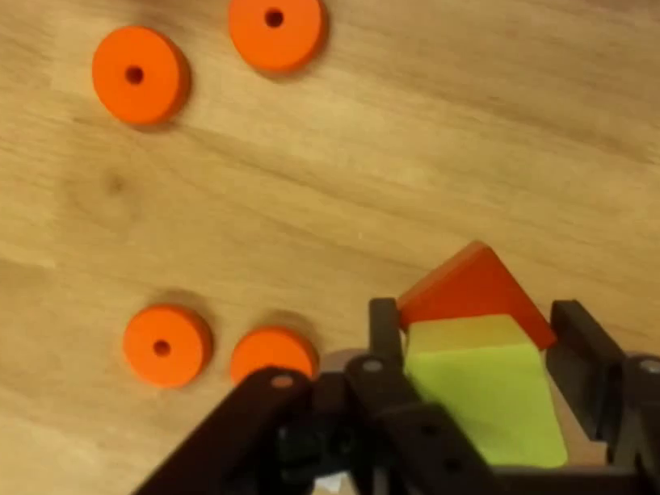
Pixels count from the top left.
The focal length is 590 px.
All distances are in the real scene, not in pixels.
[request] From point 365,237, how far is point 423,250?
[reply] 1.0 inches
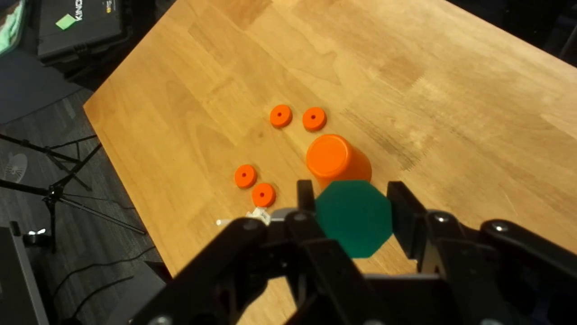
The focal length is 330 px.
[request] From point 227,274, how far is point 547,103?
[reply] 17.9 inches
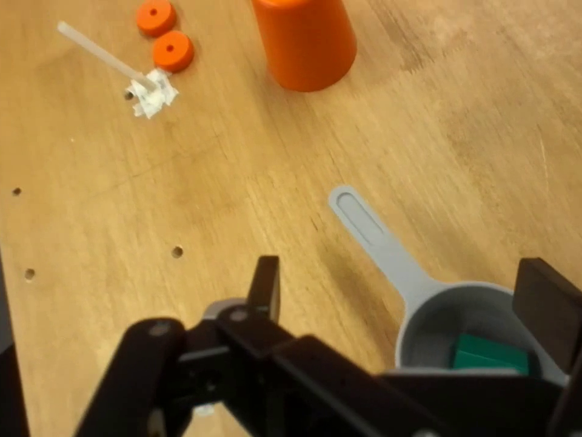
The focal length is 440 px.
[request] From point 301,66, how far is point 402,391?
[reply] 11.7 inches
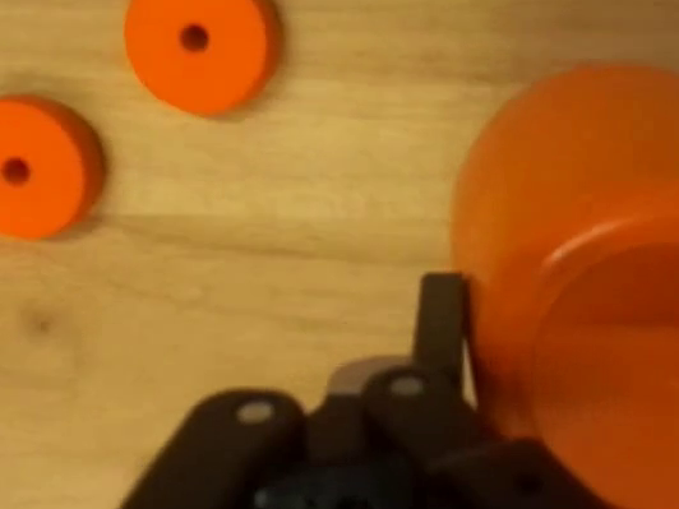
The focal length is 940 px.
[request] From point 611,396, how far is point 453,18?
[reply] 5.0 inches
